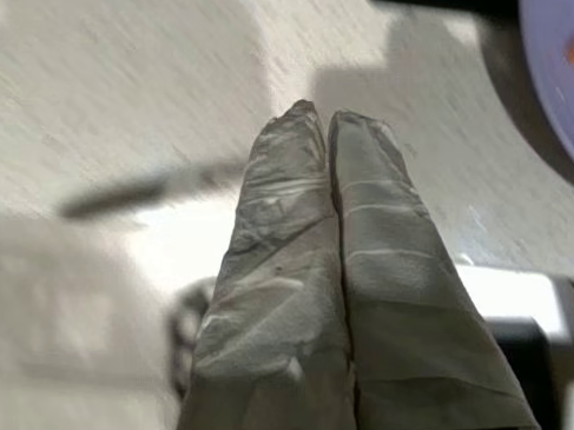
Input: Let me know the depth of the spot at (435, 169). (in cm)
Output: About 32.6 centimetres from the camera.
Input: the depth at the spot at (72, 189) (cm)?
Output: About 32.2 centimetres.
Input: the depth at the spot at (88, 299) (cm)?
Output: I'd say 119.8 centimetres.
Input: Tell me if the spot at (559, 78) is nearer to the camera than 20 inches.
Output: Yes
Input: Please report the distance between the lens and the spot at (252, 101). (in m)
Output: Maybe 0.322 metres.
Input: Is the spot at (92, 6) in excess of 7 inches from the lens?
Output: Yes
